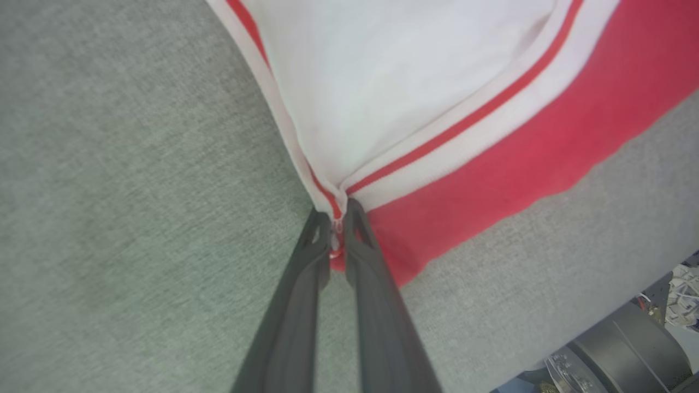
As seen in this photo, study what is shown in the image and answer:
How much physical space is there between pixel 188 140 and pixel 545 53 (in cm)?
13.4

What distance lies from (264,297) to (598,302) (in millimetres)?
177

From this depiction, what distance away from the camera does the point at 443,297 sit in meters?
0.124

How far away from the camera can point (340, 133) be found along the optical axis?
0.098 m

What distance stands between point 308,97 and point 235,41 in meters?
0.028

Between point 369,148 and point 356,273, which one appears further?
point 369,148

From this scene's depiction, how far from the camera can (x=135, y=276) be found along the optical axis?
0.099 metres

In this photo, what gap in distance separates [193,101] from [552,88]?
0.437 feet

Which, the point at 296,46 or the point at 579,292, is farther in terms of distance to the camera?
the point at 579,292

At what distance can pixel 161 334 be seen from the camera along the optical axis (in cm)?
10.6

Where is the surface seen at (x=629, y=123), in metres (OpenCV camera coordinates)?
(0.123, -0.029, 0.110)

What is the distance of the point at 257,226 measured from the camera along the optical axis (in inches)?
3.91

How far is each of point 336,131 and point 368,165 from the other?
0.058 feet

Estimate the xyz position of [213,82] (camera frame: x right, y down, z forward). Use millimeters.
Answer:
(-44, -35, 86)

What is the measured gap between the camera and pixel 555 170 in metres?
0.112

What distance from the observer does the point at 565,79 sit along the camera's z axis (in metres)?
0.102

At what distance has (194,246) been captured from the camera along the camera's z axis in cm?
9.8

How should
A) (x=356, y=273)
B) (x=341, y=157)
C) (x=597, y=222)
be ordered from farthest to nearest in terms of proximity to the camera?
(x=597, y=222)
(x=341, y=157)
(x=356, y=273)

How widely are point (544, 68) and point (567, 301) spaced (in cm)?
12.1

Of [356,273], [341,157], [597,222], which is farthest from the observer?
[597,222]

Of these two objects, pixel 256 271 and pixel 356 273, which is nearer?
pixel 356 273

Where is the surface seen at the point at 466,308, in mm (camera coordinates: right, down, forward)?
(57, 59, 128)

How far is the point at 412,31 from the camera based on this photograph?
9.1 cm
